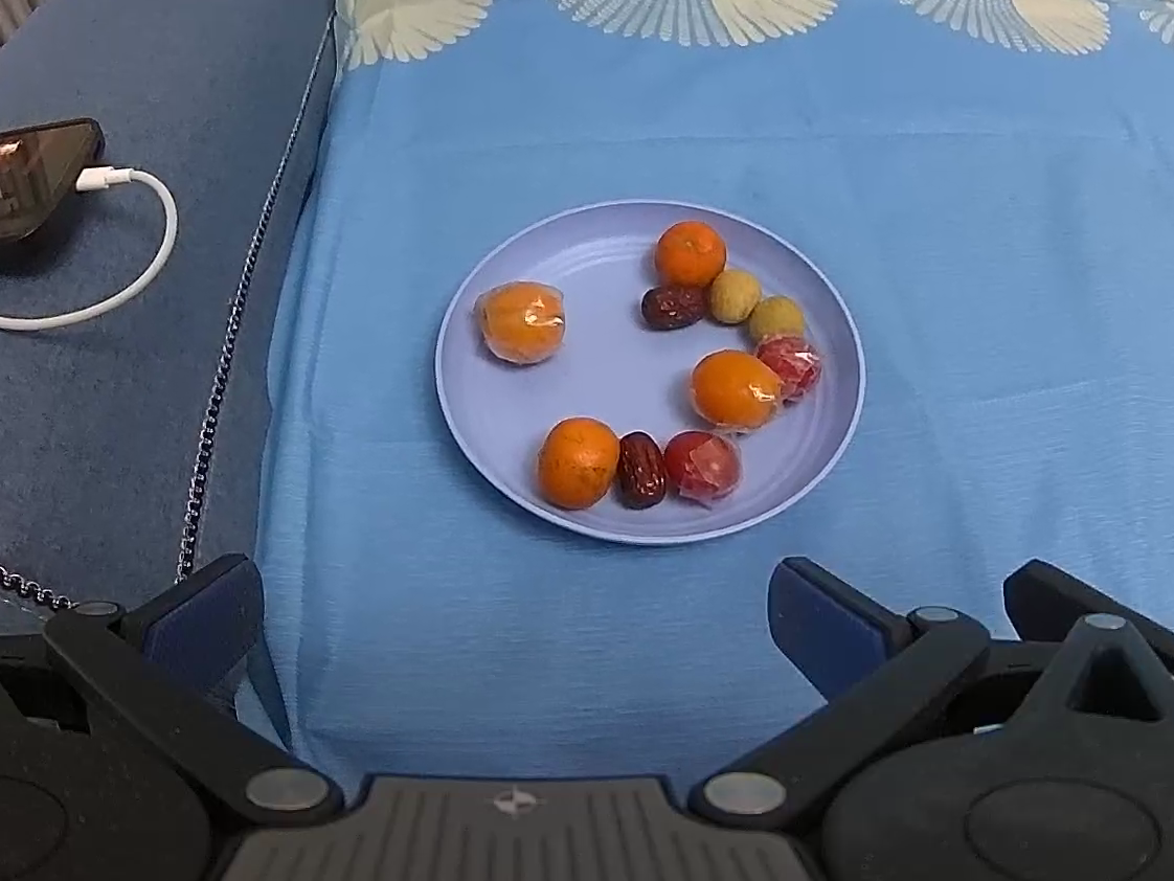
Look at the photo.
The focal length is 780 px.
Prompt: Quick one: depth of the light-blue plate? In millimetres, please.
Response: 373 mm.

Prompt: Now find how far the orange seen at [582, 452] is from the light-blue plate seen at [616, 371]. In millimetres, please.
Response: Roughly 71 mm in a straight line.

Prompt: How wide should I open the fingers to get around the orange seen at [582, 452]? In millimetres, please.
Response: It's about 33 mm across.

Prompt: 110 mm of clearance, enough for the light-blue plate?
Response: No

Prompt: which one closer to camera, the small yellow-brown round fruit seen at [732, 296] or the orange seen at [582, 452]?
Response: The orange sits closer.

